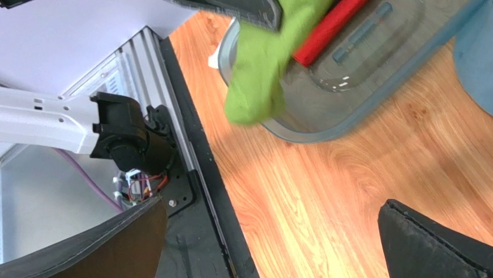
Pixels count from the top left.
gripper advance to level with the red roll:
39.3 centimetres
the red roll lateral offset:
8.8 centimetres to the right
